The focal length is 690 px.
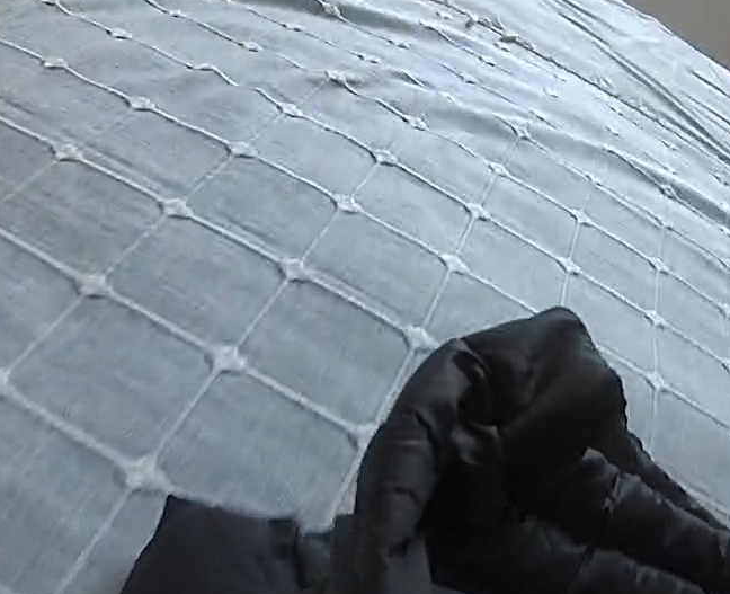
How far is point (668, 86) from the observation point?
82.5 cm

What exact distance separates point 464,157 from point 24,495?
0.36m

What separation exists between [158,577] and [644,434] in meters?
0.26

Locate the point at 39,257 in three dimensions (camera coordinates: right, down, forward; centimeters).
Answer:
(-14.7, -2.1, 28.9)

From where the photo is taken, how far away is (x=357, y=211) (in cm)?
38.7

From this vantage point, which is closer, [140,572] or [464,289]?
[140,572]

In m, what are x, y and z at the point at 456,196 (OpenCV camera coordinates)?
(0.058, -0.064, 0.433)

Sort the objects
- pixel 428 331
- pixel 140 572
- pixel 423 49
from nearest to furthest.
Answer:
1. pixel 140 572
2. pixel 428 331
3. pixel 423 49

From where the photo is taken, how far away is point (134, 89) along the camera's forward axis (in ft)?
1.30

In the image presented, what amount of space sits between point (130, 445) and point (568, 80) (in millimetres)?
588

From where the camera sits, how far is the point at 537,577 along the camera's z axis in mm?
189

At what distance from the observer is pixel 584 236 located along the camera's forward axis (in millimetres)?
459

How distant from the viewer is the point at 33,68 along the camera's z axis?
37.9 cm

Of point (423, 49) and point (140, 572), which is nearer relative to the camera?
point (140, 572)

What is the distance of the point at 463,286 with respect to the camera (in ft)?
1.23

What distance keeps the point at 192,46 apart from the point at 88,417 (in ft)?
1.00

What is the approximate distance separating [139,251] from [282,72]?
0.21m

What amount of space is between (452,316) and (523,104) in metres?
0.30

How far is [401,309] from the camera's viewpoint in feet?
1.14

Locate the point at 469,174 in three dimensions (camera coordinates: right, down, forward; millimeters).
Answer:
(70, -83, 458)

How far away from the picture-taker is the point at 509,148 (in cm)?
50.8

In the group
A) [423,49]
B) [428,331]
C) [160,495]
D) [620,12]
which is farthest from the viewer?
[620,12]

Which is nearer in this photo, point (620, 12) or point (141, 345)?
point (141, 345)
